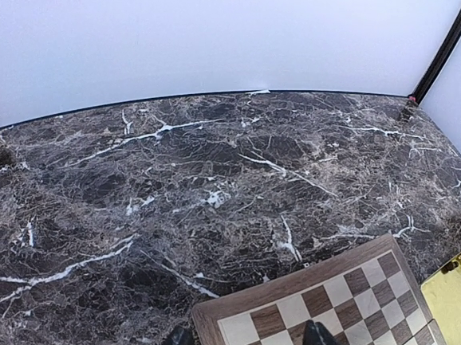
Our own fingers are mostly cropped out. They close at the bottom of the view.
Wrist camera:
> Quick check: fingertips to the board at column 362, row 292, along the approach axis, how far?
0.157 m
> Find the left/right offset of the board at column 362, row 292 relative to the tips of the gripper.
right: 0.140 m
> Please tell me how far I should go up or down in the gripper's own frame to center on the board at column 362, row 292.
down: 0.142 m
